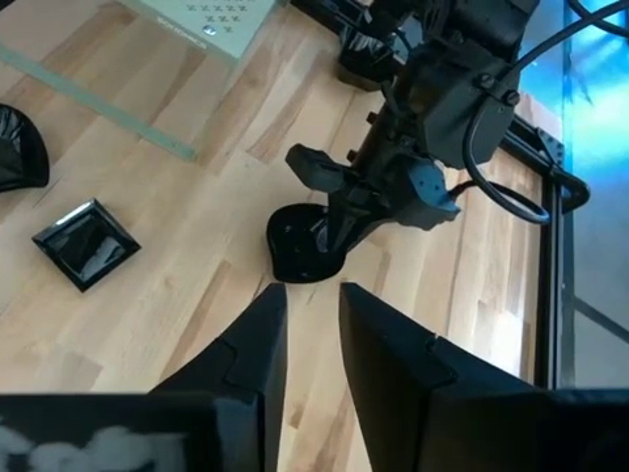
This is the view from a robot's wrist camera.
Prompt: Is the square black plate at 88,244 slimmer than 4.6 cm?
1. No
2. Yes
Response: 1

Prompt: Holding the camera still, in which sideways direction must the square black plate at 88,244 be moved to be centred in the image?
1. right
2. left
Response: 1

